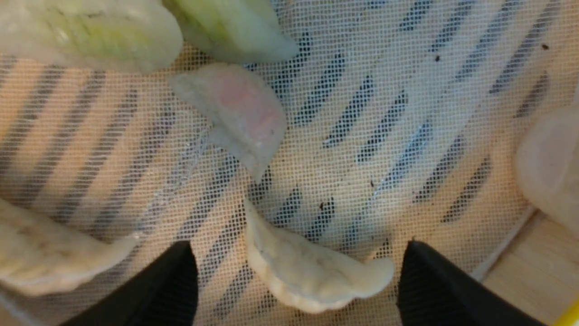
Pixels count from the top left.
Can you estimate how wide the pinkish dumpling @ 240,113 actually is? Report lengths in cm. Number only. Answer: 2.5
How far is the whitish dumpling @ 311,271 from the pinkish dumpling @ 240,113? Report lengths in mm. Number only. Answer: 58
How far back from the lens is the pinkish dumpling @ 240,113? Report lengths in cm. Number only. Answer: 13.1
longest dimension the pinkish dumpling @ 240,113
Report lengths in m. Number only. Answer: 0.036
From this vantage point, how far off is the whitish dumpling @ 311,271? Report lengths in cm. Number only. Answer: 13.8
